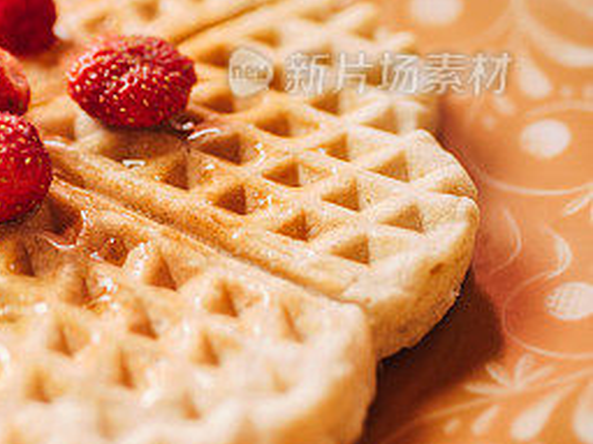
### Taking depth into account, what's the distance between the point at <473, 375> and the raspberry at <133, 82>? A rough figure will do. Reply in plain English.
Estimated: 87 mm.

### Please report the distance between the lens and the raspberry at <133, 82>. A rough figure will do. Reply in plain English.
495 mm, roughly.

### Find the real distance, not the image one, between the point at <112, 426> and the point at <246, 428>. A rough figure will do. Reply in plain English.
roughly 24 mm

